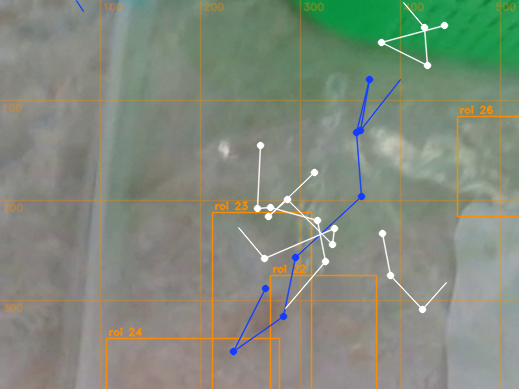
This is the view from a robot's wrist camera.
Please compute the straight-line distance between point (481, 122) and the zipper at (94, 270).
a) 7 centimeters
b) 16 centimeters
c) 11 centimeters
b
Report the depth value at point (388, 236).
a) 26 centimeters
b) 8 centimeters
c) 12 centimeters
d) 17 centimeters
a
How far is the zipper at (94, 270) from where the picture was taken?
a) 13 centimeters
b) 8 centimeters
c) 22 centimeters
c
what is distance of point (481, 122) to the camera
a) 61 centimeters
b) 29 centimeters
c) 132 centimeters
b
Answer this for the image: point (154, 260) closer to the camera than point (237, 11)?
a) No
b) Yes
b
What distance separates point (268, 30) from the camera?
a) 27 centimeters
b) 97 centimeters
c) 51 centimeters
a
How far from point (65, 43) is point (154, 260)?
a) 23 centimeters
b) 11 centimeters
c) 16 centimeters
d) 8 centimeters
d
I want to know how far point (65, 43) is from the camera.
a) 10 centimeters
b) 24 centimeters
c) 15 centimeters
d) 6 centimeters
b
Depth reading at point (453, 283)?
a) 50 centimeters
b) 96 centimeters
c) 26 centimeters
c
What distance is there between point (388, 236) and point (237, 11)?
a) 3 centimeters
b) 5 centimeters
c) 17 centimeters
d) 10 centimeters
d
